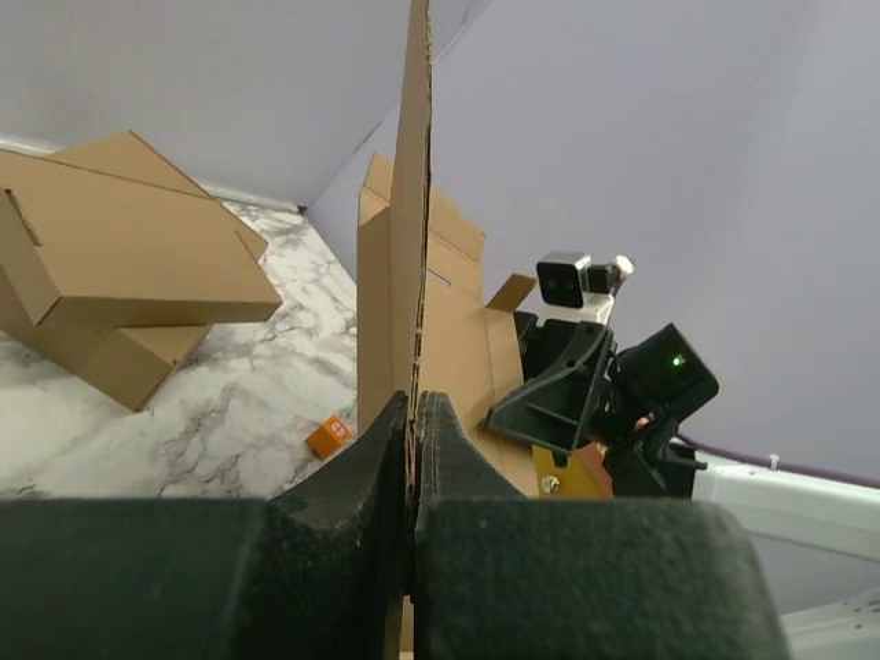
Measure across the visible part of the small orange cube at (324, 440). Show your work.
True size ≈ 4.1 cm
Endpoints: (314, 451), (343, 422)
Apparent size = √((343 − 314)² + (451 − 422)²) = 41 px
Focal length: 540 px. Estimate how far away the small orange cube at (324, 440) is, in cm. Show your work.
Depth = focal length × true size ÷ apparent size = 540 × 4.1 ÷ 41 = 54.0 cm
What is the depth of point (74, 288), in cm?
33.4
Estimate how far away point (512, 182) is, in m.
0.81
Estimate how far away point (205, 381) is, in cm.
49.9
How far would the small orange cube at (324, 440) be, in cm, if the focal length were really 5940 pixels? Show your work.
Depth = focal length × true size ÷ apparent size = 5940 × 4.1 ÷ 41 = 594.0 cm
